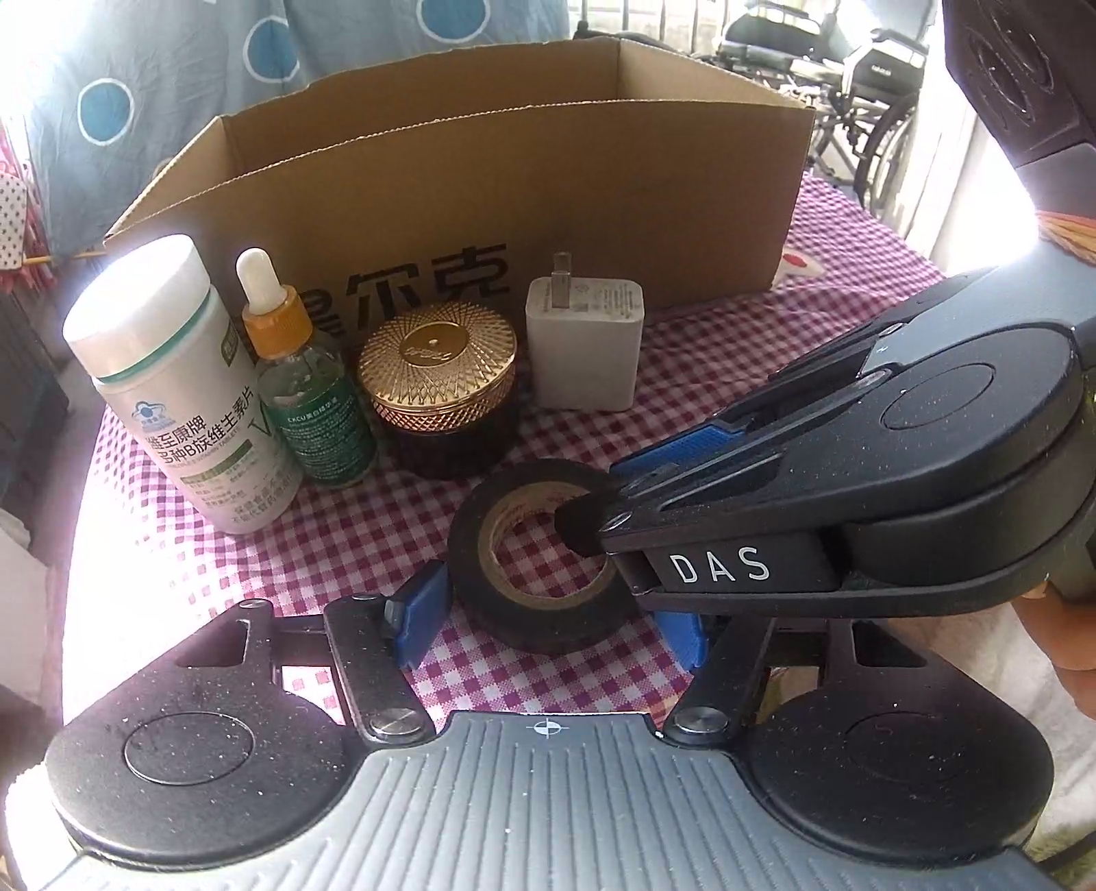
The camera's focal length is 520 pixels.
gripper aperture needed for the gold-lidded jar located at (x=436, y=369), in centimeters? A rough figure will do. roughly 5 cm
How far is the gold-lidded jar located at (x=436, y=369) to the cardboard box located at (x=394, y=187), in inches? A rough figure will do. roughly 3 in
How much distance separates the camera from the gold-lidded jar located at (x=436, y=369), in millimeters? roughly 161 mm
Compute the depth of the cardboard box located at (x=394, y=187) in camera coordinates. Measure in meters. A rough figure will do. roughly 0.15 m
